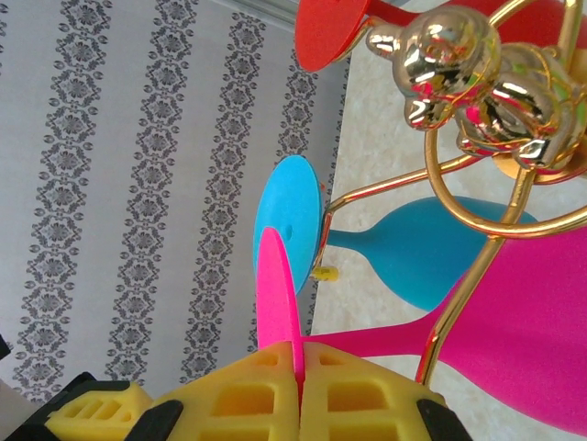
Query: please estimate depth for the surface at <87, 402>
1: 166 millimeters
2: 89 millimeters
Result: 1: 166 millimeters
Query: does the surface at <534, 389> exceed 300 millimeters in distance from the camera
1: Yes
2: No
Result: 2: No
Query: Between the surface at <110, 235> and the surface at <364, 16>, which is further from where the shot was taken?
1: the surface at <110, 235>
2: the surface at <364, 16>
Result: 1: the surface at <110, 235>
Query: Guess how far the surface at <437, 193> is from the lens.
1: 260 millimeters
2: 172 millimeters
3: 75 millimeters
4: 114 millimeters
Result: 4: 114 millimeters
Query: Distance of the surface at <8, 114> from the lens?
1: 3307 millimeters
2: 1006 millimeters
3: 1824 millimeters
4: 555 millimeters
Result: 4: 555 millimeters
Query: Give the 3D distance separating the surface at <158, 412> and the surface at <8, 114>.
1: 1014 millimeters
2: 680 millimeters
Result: 2: 680 millimeters
